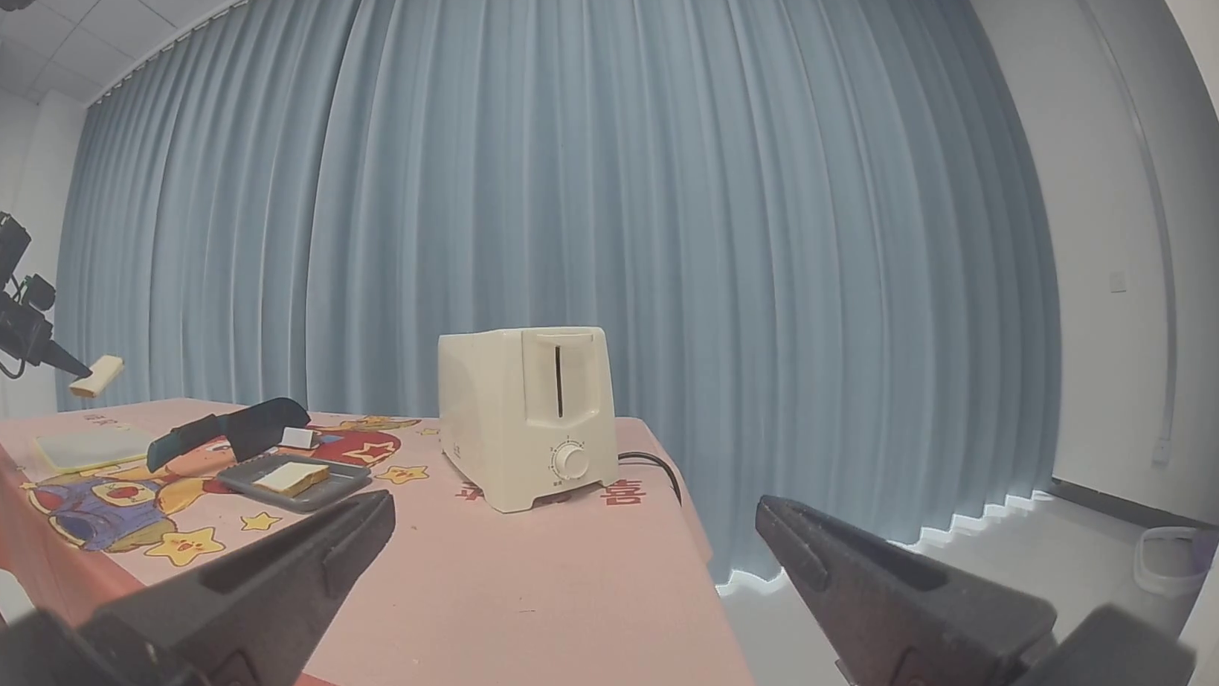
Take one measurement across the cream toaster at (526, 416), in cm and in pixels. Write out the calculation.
Real size ≈ 15.4 cm
Endpoints: (519, 329), (533, 503)
Apparent size = √((533 - 519)² + (503 - 329)²) = 175 px
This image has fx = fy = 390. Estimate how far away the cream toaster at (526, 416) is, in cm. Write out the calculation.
Depth = focal length · real size / apparent size = 390 · 15.4 / 175 = 34.3 cm
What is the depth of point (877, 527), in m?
1.067
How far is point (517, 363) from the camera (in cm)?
32.7
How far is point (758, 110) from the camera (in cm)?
117.9
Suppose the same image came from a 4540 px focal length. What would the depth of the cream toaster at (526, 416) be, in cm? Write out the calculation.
Depth = focal length · real size / apparent size = 4540 · 15.4 / 175 = 399.5 cm
